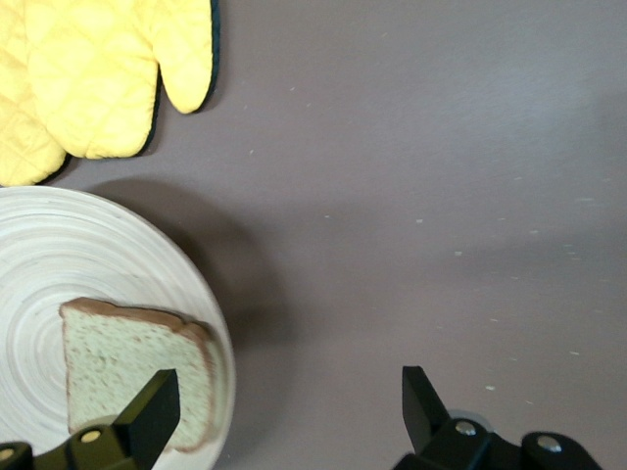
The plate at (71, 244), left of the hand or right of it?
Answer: left
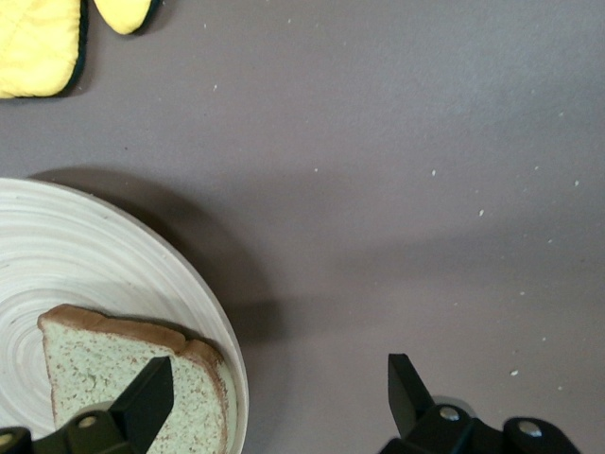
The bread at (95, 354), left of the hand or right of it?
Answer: left
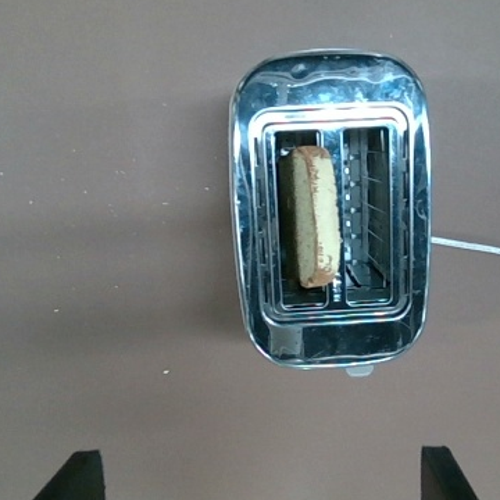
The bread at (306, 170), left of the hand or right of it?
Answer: right
